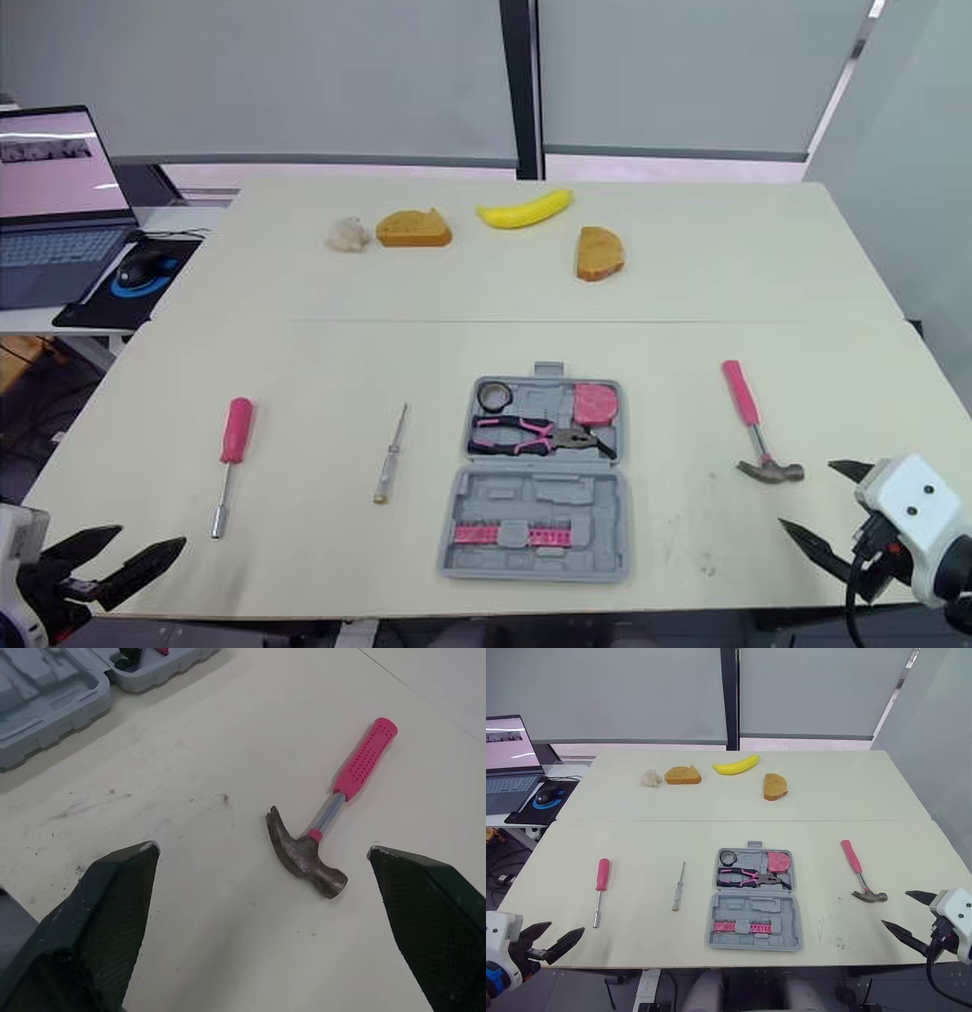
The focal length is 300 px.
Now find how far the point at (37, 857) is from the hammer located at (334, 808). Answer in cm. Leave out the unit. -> 20.2
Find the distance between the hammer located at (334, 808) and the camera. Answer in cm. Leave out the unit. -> 22.6
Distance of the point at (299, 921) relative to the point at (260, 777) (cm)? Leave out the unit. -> 11.0
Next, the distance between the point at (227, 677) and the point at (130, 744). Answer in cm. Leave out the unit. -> 10.9
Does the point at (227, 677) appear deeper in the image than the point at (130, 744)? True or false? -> true
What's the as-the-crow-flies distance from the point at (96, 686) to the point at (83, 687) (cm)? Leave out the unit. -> 1.2
